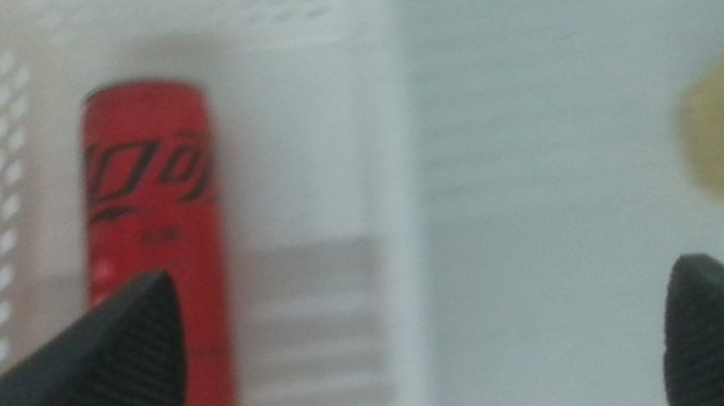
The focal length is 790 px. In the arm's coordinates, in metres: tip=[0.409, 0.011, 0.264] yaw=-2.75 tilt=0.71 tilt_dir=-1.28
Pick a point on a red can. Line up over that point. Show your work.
Red can: at (154, 235)
Spot straight below the gripper: (385, 365)
Offset right in the picture ≈ -0.084 m
Offset up in the picture ≈ 0.052 m
Picture right, in the arm's axes = (cos(yaw), sin(yaw)) = (cos(-2.75), sin(-2.75)) = (-0.924, -0.382)
Picture up, in the arm's axes = (-sin(yaw), cos(yaw)) = (0.382, -0.924)
Move = offset right · picture right + offset up · picture up = -0.084 · (-0.924, -0.382) + 0.052 · (0.382, -0.924) = (0.097, -0.016) m
Target = tip + move = (0.409, 0.011) + (0.097, -0.016) = (0.506, -0.005) m
Distance to move = √(0.097² + (-0.016)²) = 0.098 m
Lined up before the move (within 0.02 m)? 0.098 ≥ 0.02, so no
